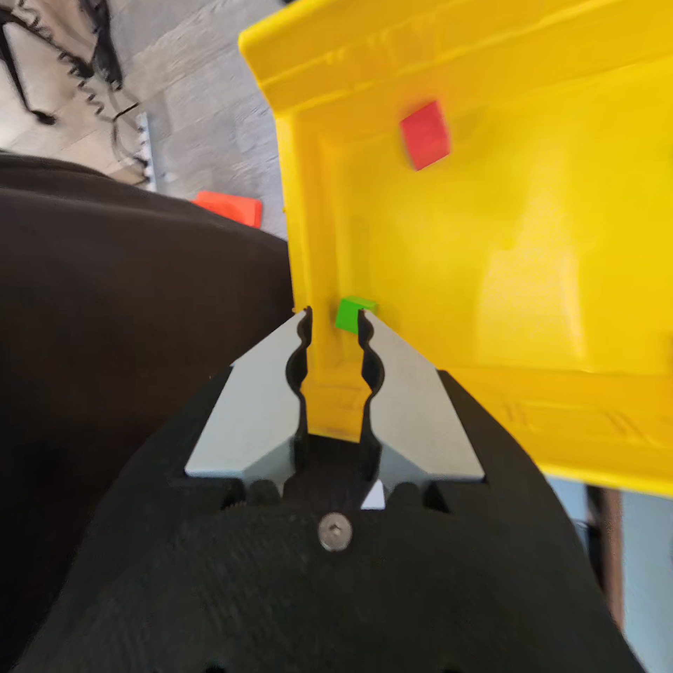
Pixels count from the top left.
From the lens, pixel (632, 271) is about 0.18 meters away.
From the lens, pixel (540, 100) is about 0.18 meters away.
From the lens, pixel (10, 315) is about 0.11 meters away.
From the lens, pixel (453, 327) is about 0.22 meters away.
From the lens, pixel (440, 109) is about 0.18 meters away.
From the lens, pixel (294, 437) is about 0.07 meters away.
